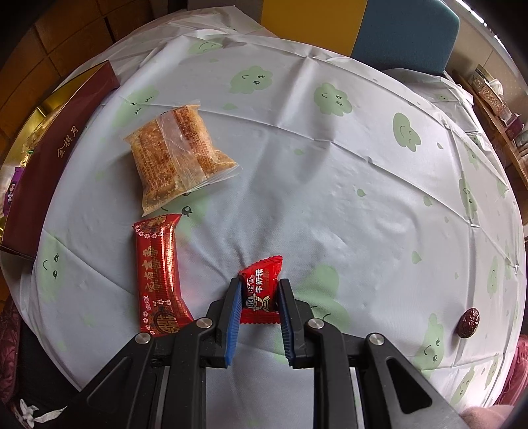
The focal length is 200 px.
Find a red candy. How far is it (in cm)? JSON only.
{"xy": [261, 276], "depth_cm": 11.4}
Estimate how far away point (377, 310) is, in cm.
11.8
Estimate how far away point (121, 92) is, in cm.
15.8
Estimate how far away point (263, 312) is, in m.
0.111
